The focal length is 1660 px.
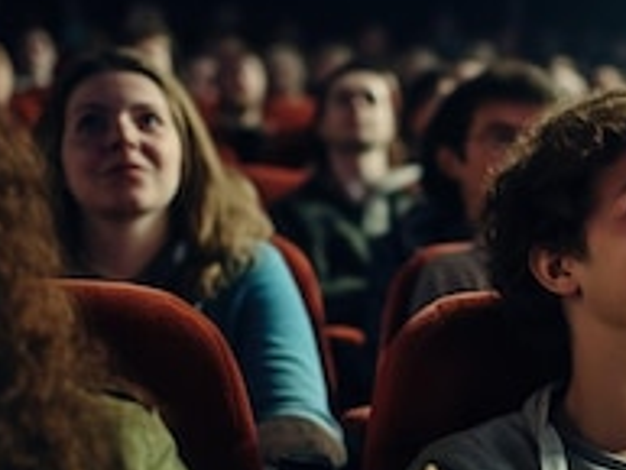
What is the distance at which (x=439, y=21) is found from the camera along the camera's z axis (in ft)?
28.1

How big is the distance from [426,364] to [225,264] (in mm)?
683

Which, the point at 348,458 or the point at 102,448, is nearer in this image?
the point at 102,448

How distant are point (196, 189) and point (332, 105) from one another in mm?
1390

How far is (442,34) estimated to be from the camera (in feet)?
27.3

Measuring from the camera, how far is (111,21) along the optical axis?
8.73 metres

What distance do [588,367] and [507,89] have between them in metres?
1.29

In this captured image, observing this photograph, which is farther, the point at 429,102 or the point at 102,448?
the point at 429,102

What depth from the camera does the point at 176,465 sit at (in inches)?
45.9

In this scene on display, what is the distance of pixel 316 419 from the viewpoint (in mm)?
1839

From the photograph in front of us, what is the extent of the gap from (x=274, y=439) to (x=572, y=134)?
53 cm

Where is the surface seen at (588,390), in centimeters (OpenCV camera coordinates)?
(23, 13, 140)

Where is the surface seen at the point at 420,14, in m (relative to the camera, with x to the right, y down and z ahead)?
(0.59, -1.24, 9.48)

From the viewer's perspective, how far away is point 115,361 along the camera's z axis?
1.38m

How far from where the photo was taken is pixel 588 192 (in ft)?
4.67

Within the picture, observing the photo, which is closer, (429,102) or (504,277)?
(504,277)

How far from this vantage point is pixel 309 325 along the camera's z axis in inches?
81.3

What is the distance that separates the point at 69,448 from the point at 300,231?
7.06 ft

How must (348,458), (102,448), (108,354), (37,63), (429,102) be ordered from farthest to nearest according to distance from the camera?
(37,63) → (429,102) → (348,458) → (108,354) → (102,448)

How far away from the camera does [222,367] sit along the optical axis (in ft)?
4.54

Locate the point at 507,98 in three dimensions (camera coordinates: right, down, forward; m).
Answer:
(0.30, -0.21, 2.64)

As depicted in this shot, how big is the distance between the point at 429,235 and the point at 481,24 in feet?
22.8

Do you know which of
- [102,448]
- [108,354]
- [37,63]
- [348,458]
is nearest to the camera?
[102,448]
